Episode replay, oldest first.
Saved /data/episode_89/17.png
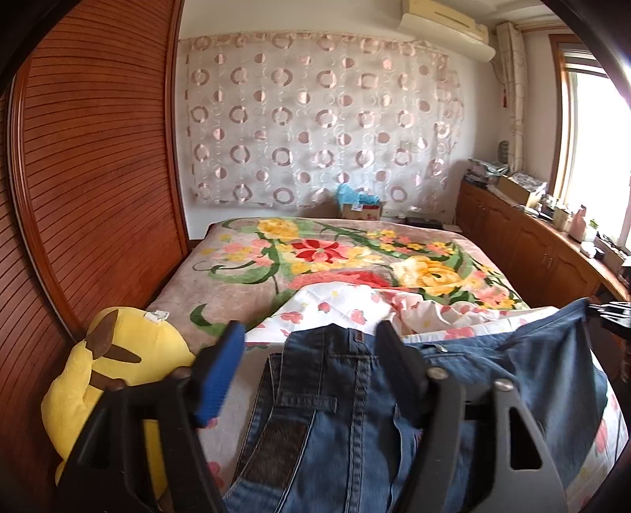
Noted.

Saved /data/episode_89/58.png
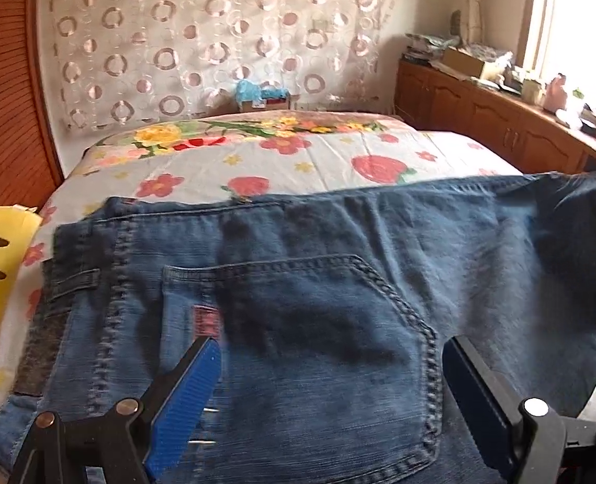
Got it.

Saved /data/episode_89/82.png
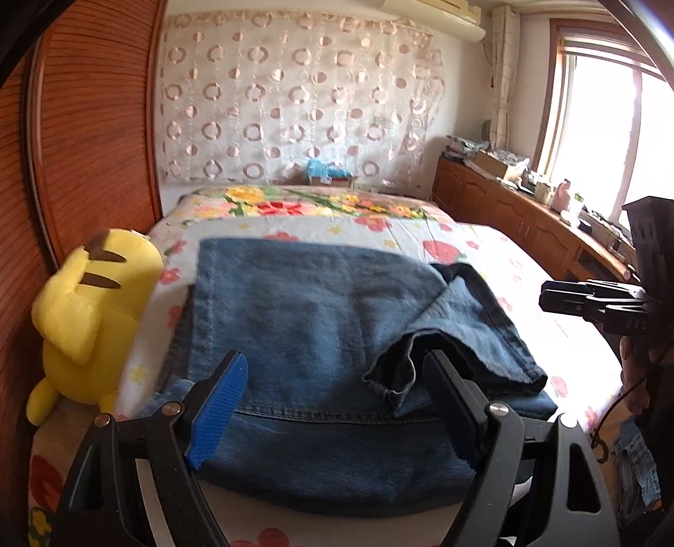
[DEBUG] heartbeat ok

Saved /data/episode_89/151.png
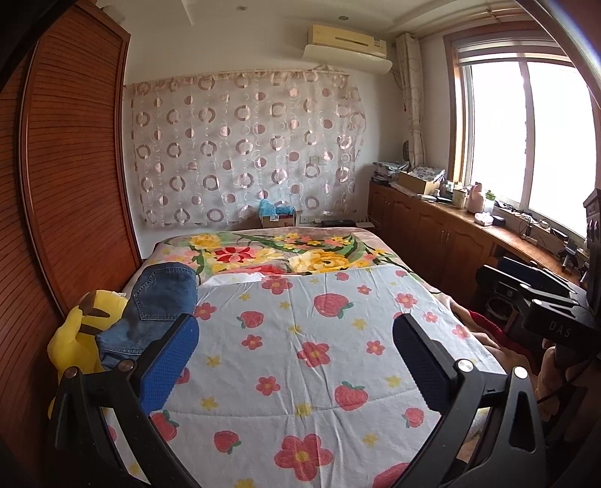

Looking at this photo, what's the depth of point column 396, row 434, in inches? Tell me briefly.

About 8.1 inches.

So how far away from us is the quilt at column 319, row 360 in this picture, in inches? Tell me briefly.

The depth is 13.0 inches.

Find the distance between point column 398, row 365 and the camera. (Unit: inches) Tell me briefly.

12.3 inches from the camera.

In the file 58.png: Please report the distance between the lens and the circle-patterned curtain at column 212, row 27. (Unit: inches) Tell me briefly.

It's about 60.6 inches away.

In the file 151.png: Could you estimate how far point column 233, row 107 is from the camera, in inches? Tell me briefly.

I'd say 64.8 inches.

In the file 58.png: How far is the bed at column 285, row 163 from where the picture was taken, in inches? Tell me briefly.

Its depth is about 14.7 inches.

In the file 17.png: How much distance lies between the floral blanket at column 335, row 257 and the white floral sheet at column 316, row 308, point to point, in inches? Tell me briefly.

About 16.1 inches apart.

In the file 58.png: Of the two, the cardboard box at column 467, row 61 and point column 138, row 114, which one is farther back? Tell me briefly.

It's point column 138, row 114.

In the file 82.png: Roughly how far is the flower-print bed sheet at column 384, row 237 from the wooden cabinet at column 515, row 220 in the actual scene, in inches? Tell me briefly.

They're about 55.8 inches apart.

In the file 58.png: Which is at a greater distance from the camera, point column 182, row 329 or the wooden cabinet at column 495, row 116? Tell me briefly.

I think the wooden cabinet at column 495, row 116.

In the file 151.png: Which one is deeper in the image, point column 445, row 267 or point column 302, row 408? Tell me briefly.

Probably point column 445, row 267.

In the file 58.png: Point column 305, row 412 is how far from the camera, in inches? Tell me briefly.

I'd estimate 5.3 inches.

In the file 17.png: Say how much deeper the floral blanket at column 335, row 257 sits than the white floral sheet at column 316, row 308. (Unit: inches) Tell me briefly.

I'd say 14.8 inches.

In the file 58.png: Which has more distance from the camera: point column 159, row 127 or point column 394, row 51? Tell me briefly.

Point column 394, row 51 lies farther out.

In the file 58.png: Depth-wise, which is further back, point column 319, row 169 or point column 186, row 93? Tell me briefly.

The more distant is point column 186, row 93.

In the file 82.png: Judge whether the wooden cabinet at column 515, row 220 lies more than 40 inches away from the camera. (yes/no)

Yes

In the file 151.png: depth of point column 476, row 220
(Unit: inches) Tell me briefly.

I'd estimate 44.8 inches.

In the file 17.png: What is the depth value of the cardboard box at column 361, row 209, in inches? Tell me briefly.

The camera is 65.1 inches from the cardboard box at column 361, row 209.

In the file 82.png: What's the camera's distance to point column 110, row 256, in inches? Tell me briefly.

About 15.0 inches from the camera.

